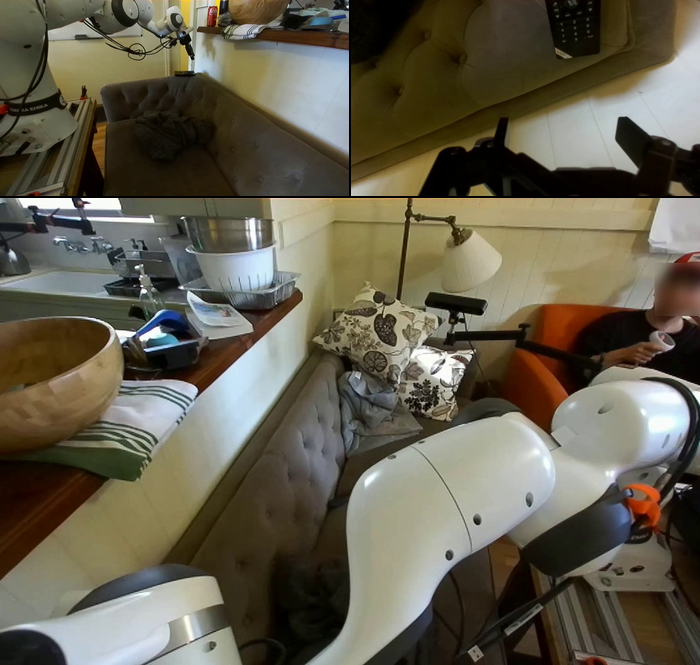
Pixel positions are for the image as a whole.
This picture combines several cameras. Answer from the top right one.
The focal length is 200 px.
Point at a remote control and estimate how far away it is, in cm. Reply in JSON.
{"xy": [576, 29], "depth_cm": 22.7}
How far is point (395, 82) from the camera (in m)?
0.419
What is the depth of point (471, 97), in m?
0.331
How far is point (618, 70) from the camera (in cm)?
35.0
